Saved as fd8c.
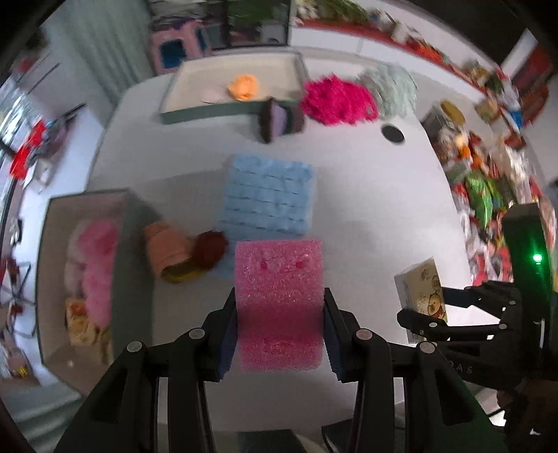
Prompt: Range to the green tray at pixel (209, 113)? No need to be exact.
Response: approximately 13 inches

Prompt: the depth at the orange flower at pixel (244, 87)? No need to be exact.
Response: approximately 12 inches

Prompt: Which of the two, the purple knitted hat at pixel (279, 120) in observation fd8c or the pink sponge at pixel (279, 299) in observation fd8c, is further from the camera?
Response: the purple knitted hat

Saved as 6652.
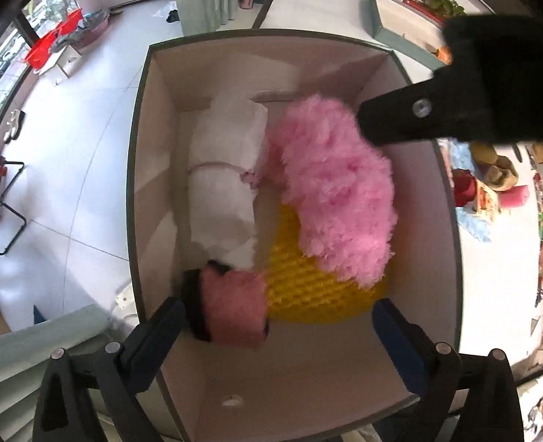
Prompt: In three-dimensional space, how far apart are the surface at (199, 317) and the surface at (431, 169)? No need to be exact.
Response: approximately 8 inches

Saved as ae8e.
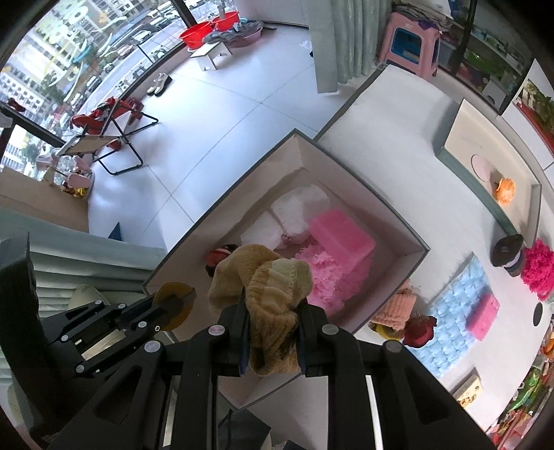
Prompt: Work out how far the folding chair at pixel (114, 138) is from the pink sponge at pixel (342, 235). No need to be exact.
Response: approximately 56 inches

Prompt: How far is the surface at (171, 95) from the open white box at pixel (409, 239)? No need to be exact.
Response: approximately 74 inches

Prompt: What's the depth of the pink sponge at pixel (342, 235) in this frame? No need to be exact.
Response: approximately 8 inches

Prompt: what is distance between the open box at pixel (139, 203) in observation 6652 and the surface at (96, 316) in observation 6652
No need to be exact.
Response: approximately 32 inches

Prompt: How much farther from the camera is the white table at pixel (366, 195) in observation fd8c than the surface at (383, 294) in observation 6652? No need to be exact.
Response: 5 inches

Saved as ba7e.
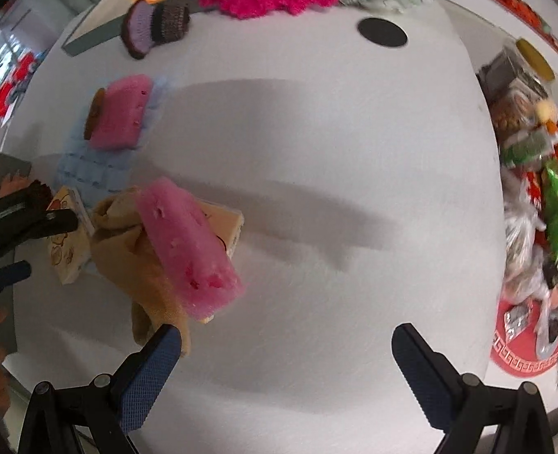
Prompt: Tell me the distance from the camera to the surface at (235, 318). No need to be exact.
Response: approximately 7 inches

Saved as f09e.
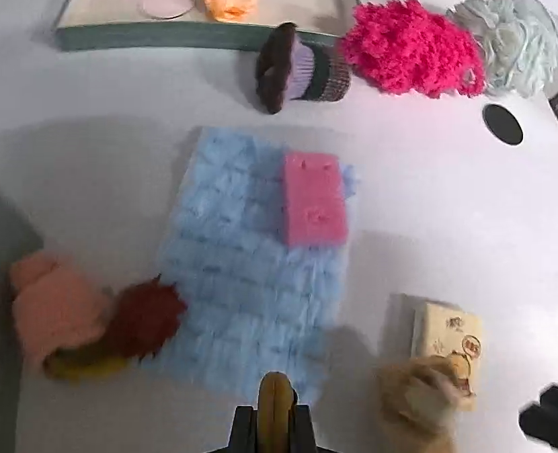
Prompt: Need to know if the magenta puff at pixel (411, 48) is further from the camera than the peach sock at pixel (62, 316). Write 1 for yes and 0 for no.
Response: 1

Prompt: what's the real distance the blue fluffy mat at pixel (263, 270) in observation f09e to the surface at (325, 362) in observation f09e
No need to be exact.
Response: approximately 3 inches

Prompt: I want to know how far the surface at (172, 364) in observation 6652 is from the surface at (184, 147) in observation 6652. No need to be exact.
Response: approximately 7 inches

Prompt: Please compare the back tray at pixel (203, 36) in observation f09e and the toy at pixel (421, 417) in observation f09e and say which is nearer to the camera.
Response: the toy

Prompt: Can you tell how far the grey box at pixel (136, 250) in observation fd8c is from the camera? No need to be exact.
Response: approximately 9 inches

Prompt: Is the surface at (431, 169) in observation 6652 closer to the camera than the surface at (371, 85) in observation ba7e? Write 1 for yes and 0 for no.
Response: 1

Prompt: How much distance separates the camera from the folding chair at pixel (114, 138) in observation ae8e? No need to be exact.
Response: approximately 37 inches

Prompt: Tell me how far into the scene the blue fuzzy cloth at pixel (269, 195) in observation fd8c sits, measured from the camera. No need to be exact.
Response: approximately 12 inches

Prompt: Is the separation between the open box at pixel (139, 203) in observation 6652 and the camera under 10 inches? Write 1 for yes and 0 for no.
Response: 1

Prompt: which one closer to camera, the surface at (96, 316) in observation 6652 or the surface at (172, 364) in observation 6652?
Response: the surface at (172, 364) in observation 6652

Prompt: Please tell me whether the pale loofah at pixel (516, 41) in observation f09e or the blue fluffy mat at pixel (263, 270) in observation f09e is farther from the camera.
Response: the pale loofah

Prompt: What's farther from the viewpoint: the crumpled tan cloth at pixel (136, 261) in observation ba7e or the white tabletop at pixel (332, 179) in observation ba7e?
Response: the white tabletop

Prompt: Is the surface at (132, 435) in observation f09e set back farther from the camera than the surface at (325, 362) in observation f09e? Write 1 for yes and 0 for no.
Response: 0

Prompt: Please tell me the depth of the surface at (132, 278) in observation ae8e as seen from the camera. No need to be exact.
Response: approximately 31 inches

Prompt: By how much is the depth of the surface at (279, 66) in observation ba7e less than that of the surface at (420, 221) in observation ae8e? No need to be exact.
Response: 3 inches

